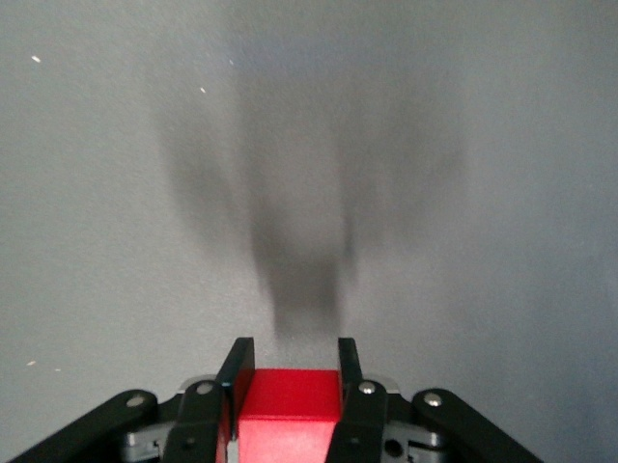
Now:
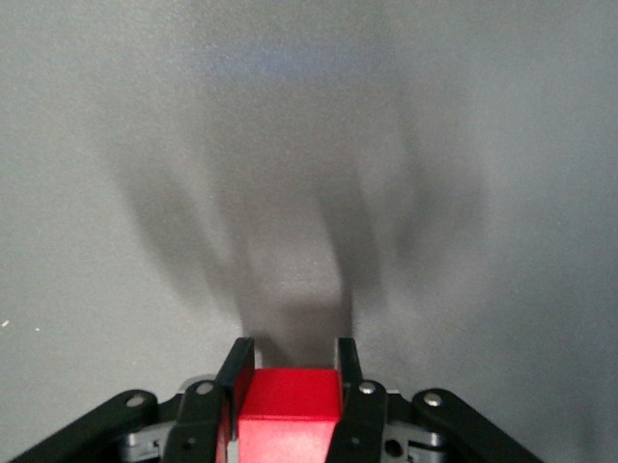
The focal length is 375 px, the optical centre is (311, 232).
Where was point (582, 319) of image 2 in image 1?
[487, 397]
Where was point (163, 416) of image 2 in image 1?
on the gripper
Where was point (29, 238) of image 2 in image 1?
[68, 300]
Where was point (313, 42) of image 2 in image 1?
[310, 184]
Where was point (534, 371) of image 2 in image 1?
hidden
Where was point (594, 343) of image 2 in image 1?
[495, 416]
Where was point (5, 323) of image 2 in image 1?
[33, 364]
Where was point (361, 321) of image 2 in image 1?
hidden
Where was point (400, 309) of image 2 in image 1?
hidden
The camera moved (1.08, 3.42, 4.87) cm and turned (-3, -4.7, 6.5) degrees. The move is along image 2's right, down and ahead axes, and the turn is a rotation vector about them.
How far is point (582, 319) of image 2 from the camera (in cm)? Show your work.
In image 1: (487, 397)
Lens distortion: small
Without the rotation = (487, 397) rotated by (3, 4.7, -6.5) degrees = (539, 358)
Parallax in x = 539 - 582 = -43 px
Pixels from centre = 539 - 311 = 228 px
Depth = (focal length * move right - pixels from centre * move ahead) / parallax = (375 * 1.08 - 228 * 4.87) / (-43) = (405 - 1110.36) / (-43) = -705.36 / (-43) = 16.4 cm
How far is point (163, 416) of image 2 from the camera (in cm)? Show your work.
In image 1: it moves with the camera, so can't triangulate
Depth by eye ~ 11.1 cm
